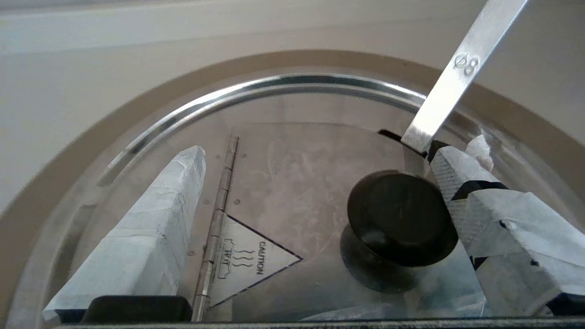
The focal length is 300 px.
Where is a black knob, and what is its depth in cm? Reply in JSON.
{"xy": [402, 217], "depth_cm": 11.3}
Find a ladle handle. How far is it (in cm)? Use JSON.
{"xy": [461, 77], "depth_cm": 14.3}
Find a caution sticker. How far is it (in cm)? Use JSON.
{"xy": [249, 260], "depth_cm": 12.8}
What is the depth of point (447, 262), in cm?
12.4
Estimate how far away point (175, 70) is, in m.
0.23
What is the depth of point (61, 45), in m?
0.25
